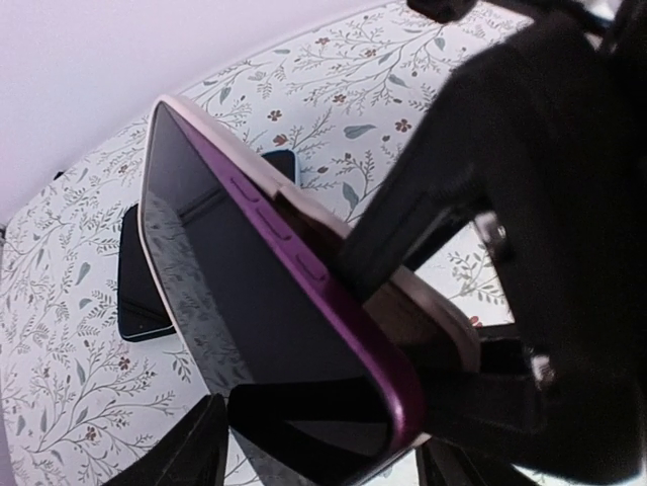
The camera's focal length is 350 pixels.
Distance and direction, both horizontal and vertical, from the gripper's aim to the phone @ <252, 304>? No need to be exact.
I'd say 2 cm left and 4 cm up.
